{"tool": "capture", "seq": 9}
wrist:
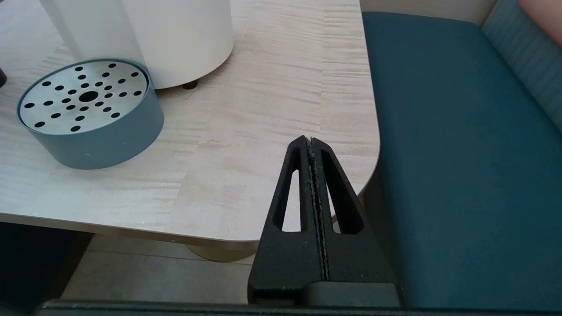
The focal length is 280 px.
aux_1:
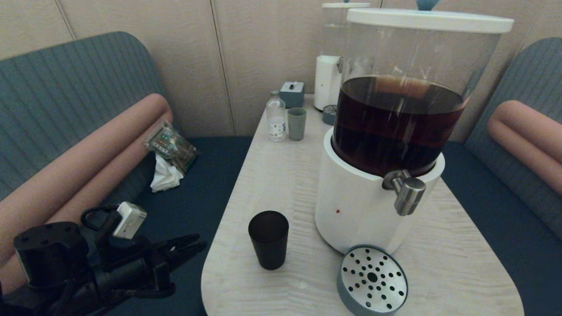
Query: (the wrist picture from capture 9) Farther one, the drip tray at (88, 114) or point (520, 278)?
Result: point (520, 278)
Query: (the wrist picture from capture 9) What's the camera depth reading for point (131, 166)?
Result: 29.0 centimetres
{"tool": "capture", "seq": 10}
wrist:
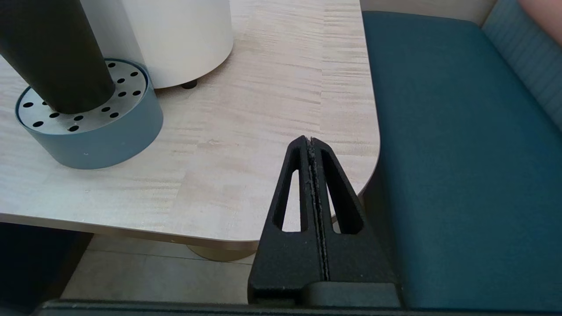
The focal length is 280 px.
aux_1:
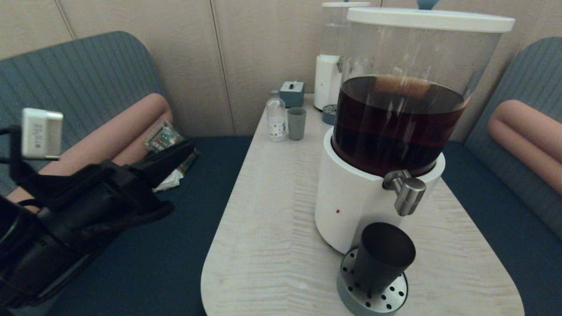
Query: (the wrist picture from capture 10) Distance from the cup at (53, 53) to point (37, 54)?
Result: 1.0 centimetres
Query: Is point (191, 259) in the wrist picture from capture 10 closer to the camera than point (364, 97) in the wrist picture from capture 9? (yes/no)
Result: no
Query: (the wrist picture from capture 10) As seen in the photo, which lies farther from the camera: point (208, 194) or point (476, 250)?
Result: point (476, 250)
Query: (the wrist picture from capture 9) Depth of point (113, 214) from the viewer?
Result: 25.7 centimetres
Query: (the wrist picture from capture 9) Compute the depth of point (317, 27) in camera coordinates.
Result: 46.9 centimetres
